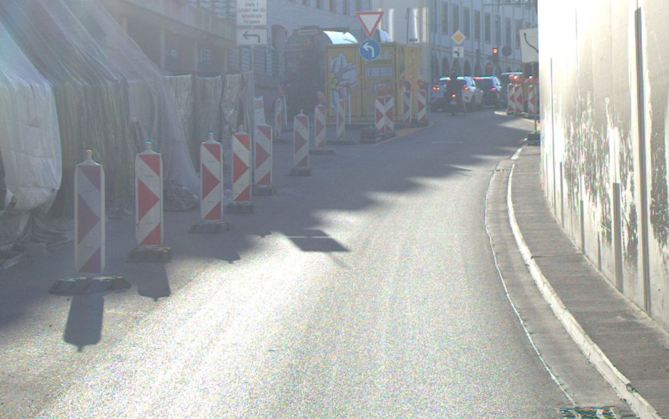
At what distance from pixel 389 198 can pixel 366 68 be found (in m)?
32.8

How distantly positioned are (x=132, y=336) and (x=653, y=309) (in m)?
4.17

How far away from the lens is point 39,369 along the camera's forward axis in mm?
12875

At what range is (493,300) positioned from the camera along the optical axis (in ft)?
57.5

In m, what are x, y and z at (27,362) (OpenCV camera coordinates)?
(-2.08, 1.03, 13.22)

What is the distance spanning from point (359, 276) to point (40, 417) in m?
9.18

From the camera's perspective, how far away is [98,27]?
2933 cm

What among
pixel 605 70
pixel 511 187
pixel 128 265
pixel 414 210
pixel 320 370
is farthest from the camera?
pixel 511 187

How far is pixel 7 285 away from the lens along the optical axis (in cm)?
1891

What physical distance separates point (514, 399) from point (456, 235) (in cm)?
1383

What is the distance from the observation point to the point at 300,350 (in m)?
14.1

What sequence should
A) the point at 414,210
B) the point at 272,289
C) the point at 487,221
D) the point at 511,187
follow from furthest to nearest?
the point at 511,187 > the point at 414,210 > the point at 487,221 > the point at 272,289

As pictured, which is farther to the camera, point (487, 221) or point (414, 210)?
point (414, 210)

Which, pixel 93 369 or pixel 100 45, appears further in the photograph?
pixel 100 45

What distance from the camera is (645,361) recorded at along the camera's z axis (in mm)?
12612

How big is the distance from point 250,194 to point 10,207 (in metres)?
9.36

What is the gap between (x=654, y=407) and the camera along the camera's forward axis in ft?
35.3

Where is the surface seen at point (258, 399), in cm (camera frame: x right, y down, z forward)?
(-45, 113, 1162)

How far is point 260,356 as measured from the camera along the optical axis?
45.0 ft

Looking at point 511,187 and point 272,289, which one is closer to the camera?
point 272,289

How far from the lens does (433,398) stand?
11683 millimetres

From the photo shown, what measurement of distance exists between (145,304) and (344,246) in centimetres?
665

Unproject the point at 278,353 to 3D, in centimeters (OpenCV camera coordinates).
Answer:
(-39, 101, 1383)
